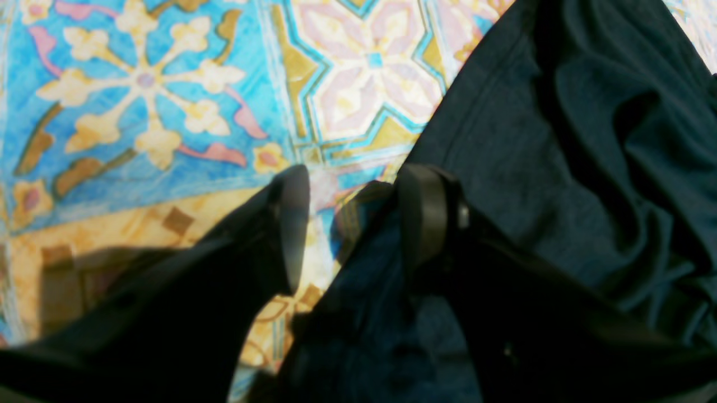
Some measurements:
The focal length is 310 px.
[request] Depth estimate for pixel (x=61, y=207), please. Give it in mm. Leave out the unit.
[reply] 87
[request] At what distance from the camera does pixel (x=192, y=109) appear, in mm? Leave out the unit.
[reply] 103
[request] Seen from the camera, which is farther off, pixel (x=312, y=126) or pixel (x=136, y=151)?
[reply] pixel (x=312, y=126)
[request] does pixel (x=178, y=70) sit further than 62 mm away from the lens
Answer yes or no.
[reply] Yes
[request] what depth is pixel (x=111, y=81) at
Give it in mm. Leave out the unit.
[reply] 95
[request] Estimate the true distance between pixel (x=192, y=109) and pixel (x=178, y=70). Give it in mm. Leave out the unit.
[reply] 14
[request] how far apart pixel (x=61, y=207) and pixel (x=312, y=126)
Give it in mm. Leave out the unit.
[reply] 81
[request] I want to know how far pixel (x=340, y=284) is from the camera. Give it in mm. Leave out the unit.
[reply] 110
